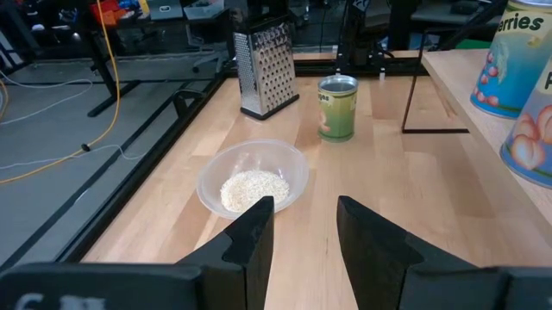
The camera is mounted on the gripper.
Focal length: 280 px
How much must you move, and which ways, to put your fingers on the green can @ (338,86)? Round it.
0.09 m right, 0.01 m up, 0.40 m forward.

How far does the hand need to go straight ahead to be even with the bowl @ (263,154)? Round it.
0.33 m.

left/right distance from the fingertips to the bowl @ (263,154)
Round it.
0.04 m left.

